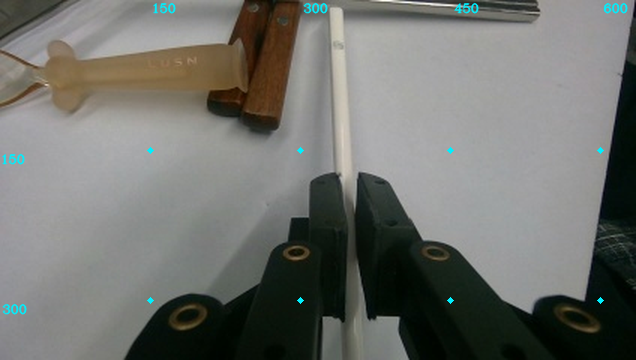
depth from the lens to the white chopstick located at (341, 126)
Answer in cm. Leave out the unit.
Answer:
13
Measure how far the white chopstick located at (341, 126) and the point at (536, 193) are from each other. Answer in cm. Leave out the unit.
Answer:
10
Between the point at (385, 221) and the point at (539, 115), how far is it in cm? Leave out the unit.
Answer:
15
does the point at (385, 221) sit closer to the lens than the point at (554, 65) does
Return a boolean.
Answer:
True
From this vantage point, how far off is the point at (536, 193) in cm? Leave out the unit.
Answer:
15
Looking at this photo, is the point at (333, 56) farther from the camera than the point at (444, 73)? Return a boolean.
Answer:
False
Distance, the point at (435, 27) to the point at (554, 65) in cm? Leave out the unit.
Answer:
7
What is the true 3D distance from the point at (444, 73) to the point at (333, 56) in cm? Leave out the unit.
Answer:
7
